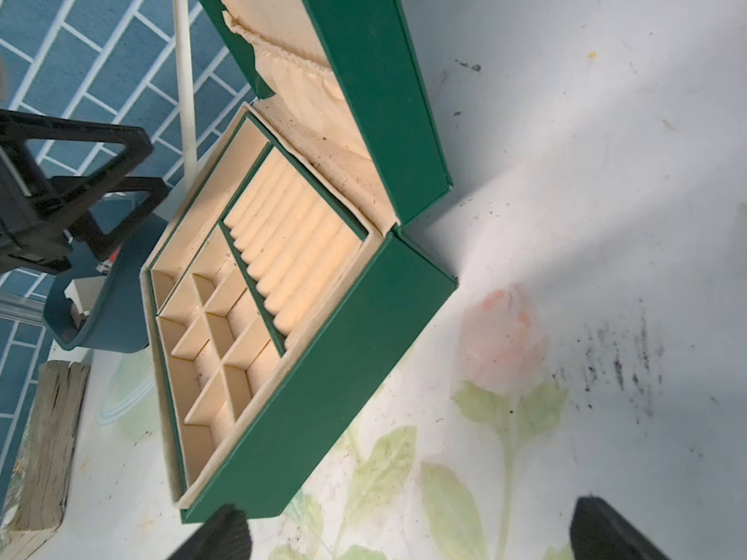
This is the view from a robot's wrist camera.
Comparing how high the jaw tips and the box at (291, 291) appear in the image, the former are lower.
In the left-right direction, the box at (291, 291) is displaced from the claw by 6 centimeters left.
